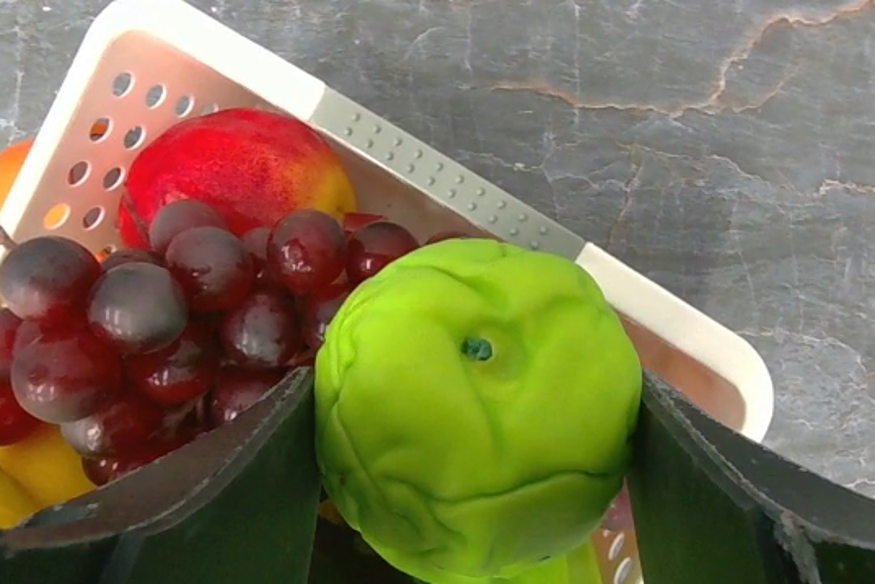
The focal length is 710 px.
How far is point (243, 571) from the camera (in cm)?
9.3
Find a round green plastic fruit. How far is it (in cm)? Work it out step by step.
Location: (474, 364)
Endpoints: (316, 411), (637, 411)
Size in pixels = 637 - 316 = 321 px
Actual size ~ 5.7 cm
Distance from the camera = focal length * actual size / size in pixels = 710 * 5.7 / 321 = 12.6 cm
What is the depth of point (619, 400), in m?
0.12
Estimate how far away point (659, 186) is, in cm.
25.7
